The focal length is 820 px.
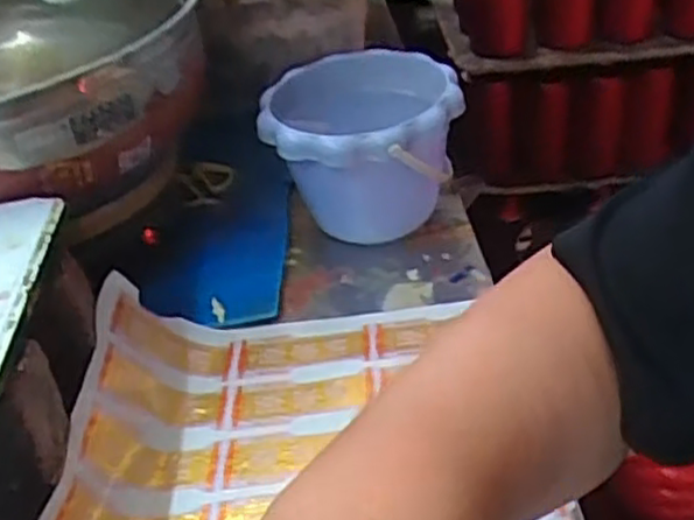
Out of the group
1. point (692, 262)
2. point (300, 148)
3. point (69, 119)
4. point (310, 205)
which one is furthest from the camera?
point (310, 205)

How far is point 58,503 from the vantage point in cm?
44.7

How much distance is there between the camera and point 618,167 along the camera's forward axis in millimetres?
1392

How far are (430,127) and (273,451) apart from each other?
0.863ft

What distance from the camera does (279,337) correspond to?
23.33 inches

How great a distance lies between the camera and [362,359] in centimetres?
56.0

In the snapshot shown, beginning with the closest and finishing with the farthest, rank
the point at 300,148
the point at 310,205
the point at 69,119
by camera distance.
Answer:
the point at 69,119 → the point at 300,148 → the point at 310,205

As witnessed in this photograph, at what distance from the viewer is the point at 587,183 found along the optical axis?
54.60 inches

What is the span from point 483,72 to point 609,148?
0.247m

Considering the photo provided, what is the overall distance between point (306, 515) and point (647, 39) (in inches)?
46.36

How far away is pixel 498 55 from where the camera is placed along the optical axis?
1293mm

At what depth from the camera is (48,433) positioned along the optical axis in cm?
43.2

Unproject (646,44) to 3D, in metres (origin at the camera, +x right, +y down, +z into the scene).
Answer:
(0.451, -0.324, 1.218)

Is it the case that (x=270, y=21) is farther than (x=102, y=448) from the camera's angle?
Yes

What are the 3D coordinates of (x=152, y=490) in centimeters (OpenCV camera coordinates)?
(-11.6, 13.7, 49.6)

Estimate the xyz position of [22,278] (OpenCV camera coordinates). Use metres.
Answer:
(-0.173, 0.010, 0.447)

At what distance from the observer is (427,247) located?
66.6 centimetres

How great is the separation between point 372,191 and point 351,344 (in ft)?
0.416

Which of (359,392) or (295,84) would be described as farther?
(295,84)

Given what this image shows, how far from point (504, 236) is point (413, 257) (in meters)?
0.877

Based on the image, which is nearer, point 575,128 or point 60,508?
point 60,508

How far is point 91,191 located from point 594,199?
1.050 metres

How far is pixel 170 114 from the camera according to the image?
59.8cm
